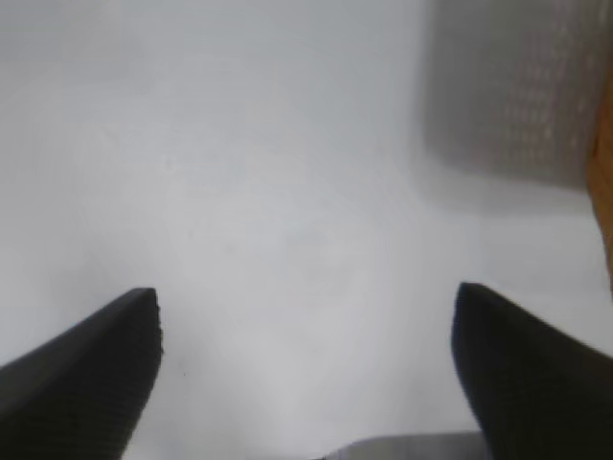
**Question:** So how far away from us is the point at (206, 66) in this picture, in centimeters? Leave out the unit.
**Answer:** 24.2

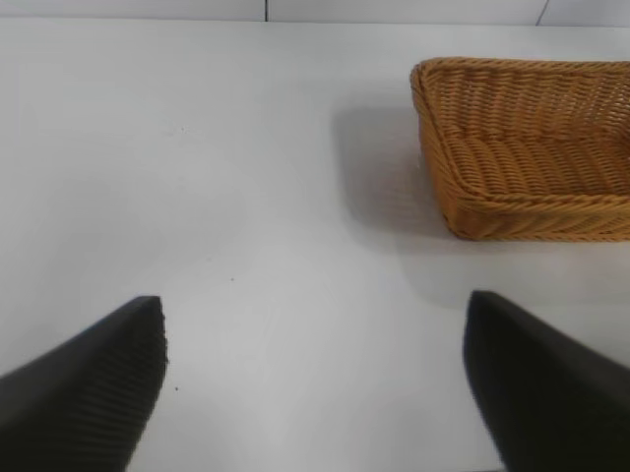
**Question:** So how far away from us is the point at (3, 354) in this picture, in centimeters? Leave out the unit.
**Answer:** 36.8

